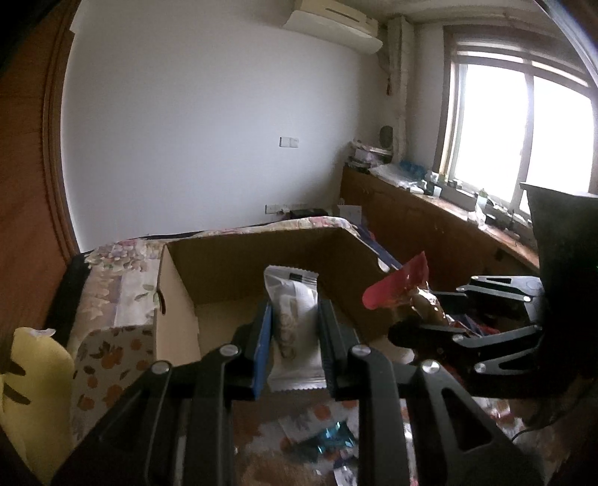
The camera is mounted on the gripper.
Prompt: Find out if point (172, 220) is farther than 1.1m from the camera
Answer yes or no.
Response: Yes

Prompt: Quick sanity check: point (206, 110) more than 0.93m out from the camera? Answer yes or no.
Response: Yes

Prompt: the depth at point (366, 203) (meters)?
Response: It's about 1.95m away.

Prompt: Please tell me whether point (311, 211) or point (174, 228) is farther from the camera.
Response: Point (311, 211), it's more distant.

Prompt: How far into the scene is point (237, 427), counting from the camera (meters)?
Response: Estimated at 0.20m.

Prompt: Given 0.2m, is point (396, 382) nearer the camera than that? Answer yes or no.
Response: Yes

